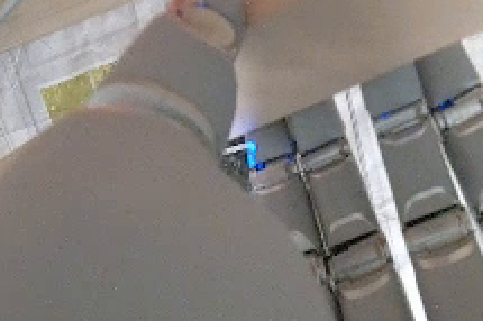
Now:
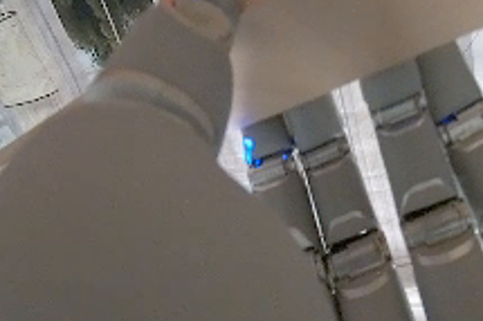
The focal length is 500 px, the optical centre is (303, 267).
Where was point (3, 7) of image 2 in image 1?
hidden
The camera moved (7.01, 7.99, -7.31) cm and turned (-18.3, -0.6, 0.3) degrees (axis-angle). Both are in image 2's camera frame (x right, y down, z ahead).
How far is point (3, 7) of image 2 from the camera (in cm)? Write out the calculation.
In image 1: hidden, so can't triangulate
Depth ≈ 70.7 cm
